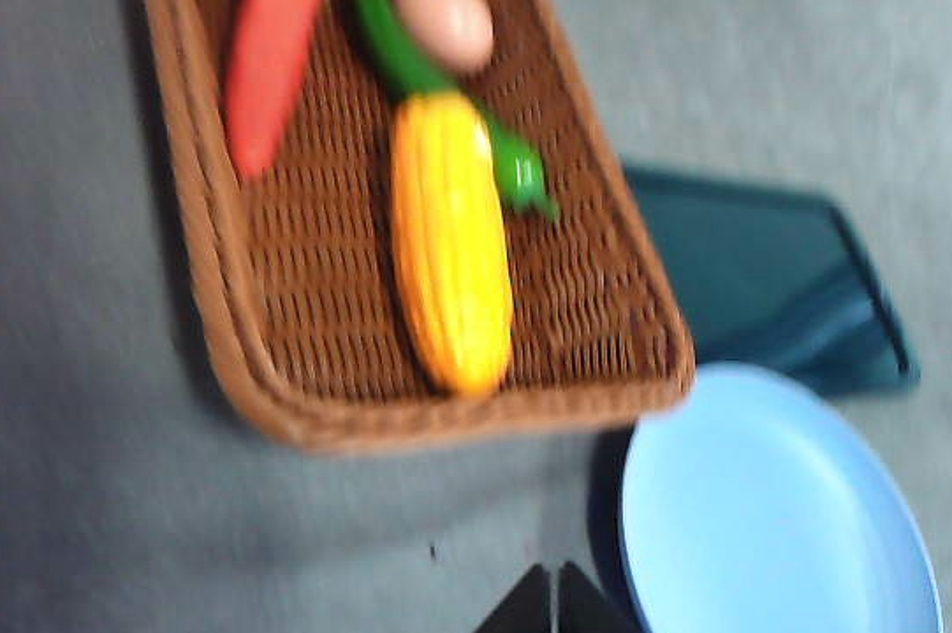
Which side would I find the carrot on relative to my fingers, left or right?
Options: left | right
left
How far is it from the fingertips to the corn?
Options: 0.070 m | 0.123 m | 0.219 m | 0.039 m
0.219 m
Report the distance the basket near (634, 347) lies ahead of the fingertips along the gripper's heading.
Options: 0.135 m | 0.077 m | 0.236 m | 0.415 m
0.236 m
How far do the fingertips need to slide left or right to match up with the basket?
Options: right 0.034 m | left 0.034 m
right 0.034 m
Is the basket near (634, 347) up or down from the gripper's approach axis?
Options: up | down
down
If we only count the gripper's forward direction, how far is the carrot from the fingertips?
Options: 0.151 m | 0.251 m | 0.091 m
0.251 m
